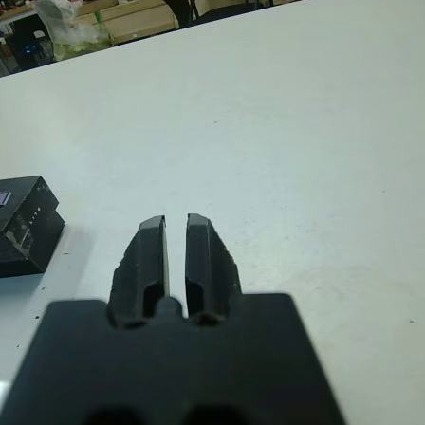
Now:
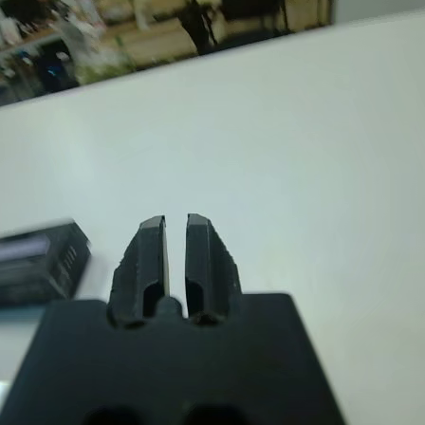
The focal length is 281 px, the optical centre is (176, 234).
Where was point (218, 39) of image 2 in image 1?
[201, 13]
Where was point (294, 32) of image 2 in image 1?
[279, 5]
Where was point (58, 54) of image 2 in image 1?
[35, 33]
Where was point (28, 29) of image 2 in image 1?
[3, 7]
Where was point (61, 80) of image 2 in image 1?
[38, 59]
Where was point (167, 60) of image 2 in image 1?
[148, 34]
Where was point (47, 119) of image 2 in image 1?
[22, 94]
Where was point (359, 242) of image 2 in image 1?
[337, 200]
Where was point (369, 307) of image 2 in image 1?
[346, 261]
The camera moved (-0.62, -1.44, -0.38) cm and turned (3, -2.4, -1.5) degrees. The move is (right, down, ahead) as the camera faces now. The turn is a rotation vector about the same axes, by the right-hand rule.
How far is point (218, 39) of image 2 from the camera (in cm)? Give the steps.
Match in image 1: (201, 13)
Lens distortion: small
Corrected for the turn = (201, 13) rotated by (-3, 2.4, 1.5) degrees = (217, 36)
Disparity in y = 36 - 39 = -3 px, too small to triangulate
Estimated depth ≈ 221.9 cm
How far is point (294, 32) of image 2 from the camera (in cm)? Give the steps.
Match in image 1: (279, 5)
Lens distortion: small
Corrected for the turn = (279, 5) rotated by (-3, 2.4, 1.5) degrees = (294, 28)
Disparity in y = 28 - 32 = -4 px, too small to triangulate
Estimated depth ≈ 229.0 cm
